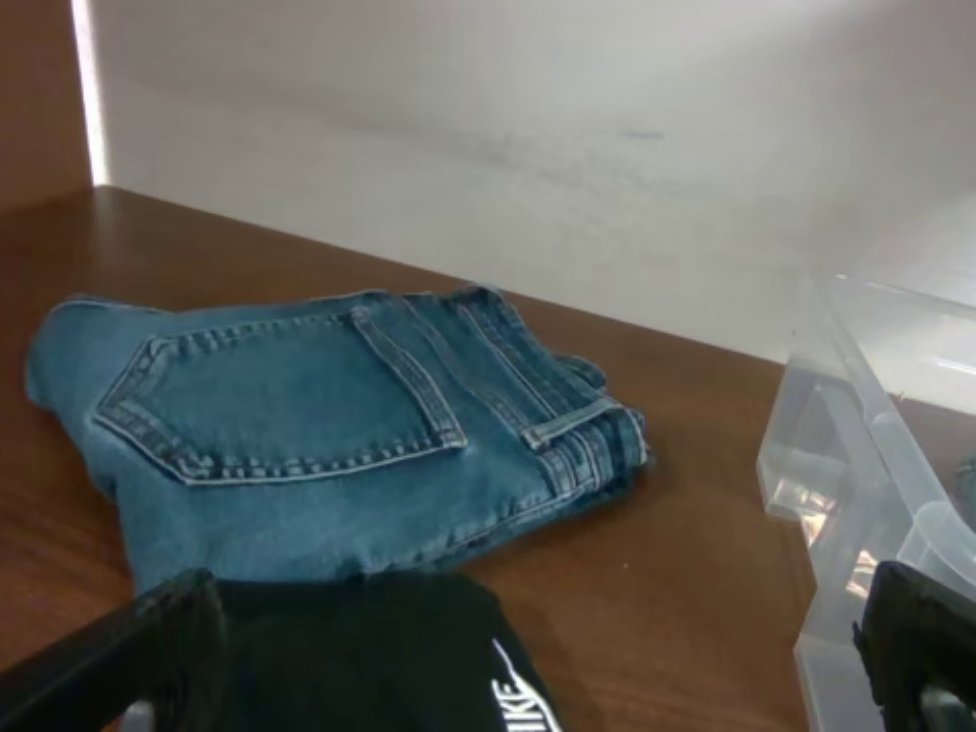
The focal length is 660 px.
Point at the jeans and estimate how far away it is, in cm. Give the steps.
Location: (334, 438)
Opposite edges: (75, 444), (640, 429)
Size in the image = √((640 - 75)² + (444 - 429)²) = 565 px
Physical size ≈ 26.5 cm
Depth = focal length · physical size / size in the image = 660 · 26.5 / 565 = 31.0 cm
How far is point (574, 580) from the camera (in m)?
0.34
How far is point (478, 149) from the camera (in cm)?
59.3
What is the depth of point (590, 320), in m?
0.63
